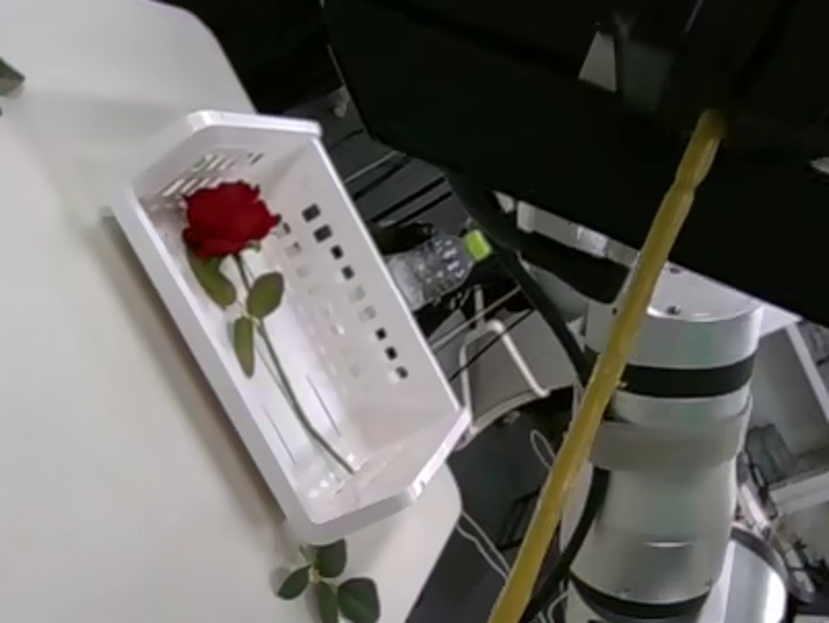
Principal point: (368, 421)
[request] Output the position of the red flower relative to the camera: x, y, z in m, axes x right, y down, z forward.
[reply] [-0.130, -0.182, 0.722]
